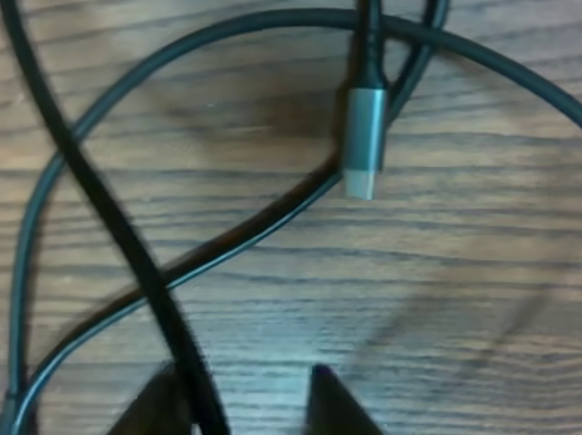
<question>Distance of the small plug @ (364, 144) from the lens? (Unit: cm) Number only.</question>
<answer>13.4</answer>
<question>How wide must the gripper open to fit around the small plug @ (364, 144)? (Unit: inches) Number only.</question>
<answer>0.4</answer>
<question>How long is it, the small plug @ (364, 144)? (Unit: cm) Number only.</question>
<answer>3.0</answer>
